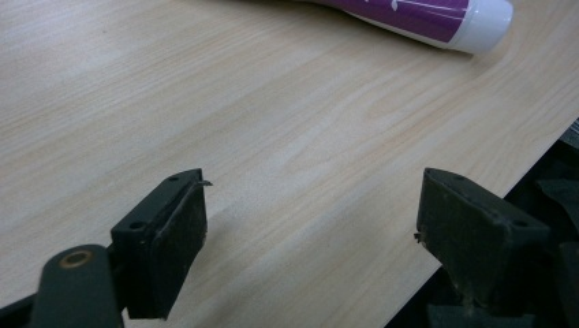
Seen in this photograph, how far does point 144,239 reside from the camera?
0.195 feet

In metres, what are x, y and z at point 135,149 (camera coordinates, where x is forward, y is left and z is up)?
(0.124, 0.065, 0.006)

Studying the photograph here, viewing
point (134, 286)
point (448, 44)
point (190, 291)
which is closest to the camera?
point (134, 286)

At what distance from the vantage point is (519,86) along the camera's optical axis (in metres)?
0.164

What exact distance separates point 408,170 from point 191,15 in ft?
0.460

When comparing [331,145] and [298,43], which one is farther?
[298,43]

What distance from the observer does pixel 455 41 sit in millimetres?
156

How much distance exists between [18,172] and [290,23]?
14.5cm

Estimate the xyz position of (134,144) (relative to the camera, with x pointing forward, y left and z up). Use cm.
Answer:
(12.5, 6.6, 0.8)

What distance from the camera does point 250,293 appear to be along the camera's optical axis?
0.104 metres

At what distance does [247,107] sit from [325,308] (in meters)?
0.091

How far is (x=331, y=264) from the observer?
11.1 cm

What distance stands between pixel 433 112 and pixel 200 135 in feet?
0.375

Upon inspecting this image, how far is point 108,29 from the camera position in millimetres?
153

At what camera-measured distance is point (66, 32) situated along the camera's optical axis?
14.9 cm

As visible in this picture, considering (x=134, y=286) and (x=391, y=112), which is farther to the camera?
(x=391, y=112)

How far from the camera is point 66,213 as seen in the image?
109 millimetres
